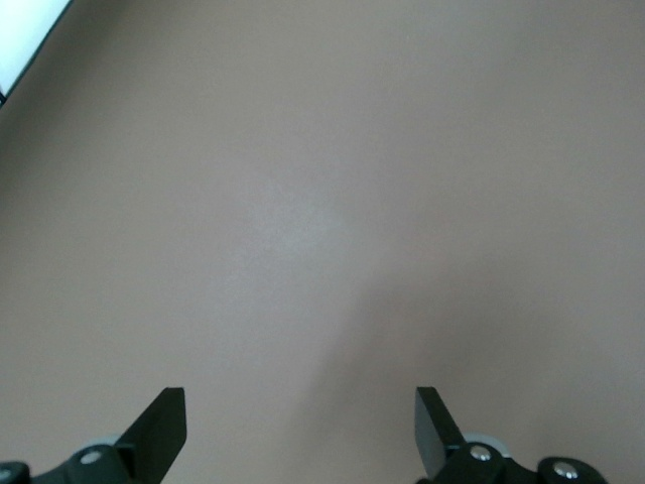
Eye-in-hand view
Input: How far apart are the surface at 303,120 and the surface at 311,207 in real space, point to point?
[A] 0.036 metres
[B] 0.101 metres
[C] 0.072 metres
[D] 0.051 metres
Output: B
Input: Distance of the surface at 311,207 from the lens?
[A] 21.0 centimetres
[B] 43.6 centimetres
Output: B
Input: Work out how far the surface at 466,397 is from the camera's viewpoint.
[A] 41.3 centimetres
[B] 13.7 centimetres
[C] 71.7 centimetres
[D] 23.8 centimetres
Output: A
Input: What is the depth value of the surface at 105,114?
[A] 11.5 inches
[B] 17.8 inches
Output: B
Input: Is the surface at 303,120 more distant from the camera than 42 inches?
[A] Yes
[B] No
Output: B
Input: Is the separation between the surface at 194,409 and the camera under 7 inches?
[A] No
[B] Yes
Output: A
